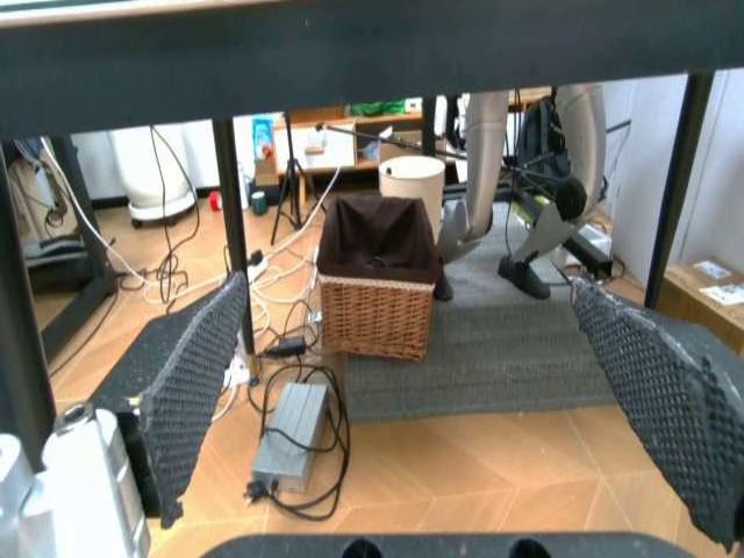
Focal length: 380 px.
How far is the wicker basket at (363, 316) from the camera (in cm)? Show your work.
Real size ≈ 28.8 cm
Endpoints: (324, 313), (429, 322)
Size in pixels = √((429 - 324)² + (322 - 313)²) = 105 px
Distance = focal length · real size / size in pixels = 380 · 28.8 / 105 = 104.2 cm
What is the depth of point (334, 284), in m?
0.982
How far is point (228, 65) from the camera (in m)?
0.190
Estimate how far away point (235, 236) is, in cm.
97.2
